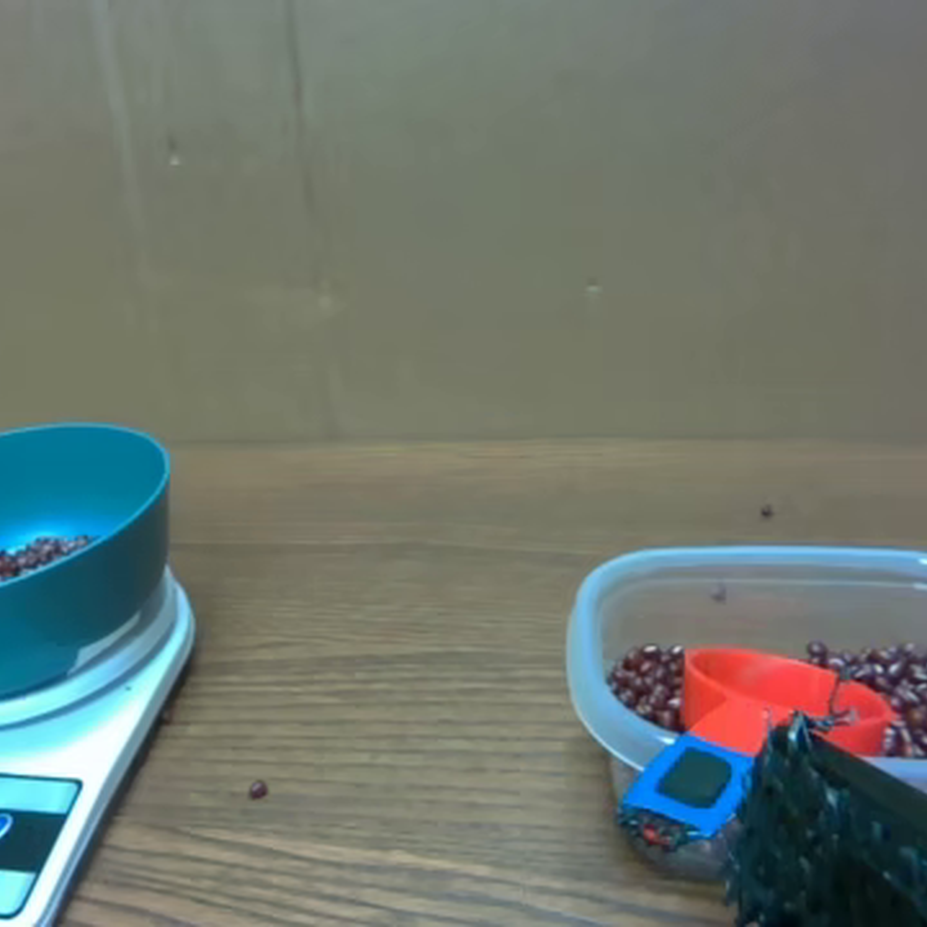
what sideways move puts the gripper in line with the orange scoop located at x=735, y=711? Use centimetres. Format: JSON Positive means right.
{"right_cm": 12.4}

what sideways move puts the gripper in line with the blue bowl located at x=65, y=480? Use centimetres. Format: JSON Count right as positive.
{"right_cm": -15.5}

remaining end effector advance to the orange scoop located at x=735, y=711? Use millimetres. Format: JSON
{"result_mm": 140}

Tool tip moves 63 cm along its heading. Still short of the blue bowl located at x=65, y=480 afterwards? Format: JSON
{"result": false}

